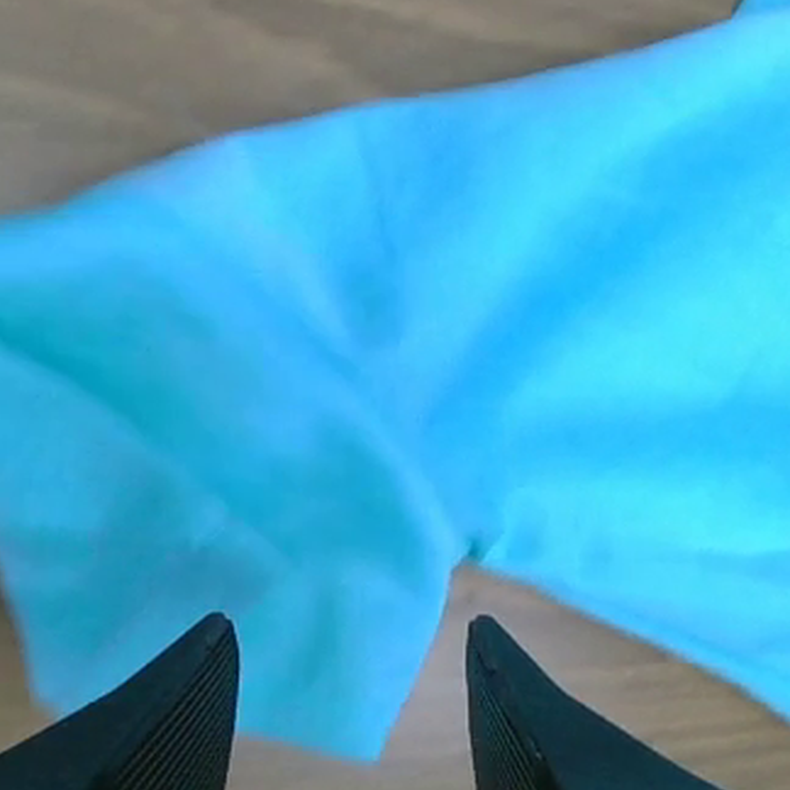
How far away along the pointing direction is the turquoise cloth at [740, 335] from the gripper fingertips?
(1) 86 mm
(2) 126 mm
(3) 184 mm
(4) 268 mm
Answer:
2
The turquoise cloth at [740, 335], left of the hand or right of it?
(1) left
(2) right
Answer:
2
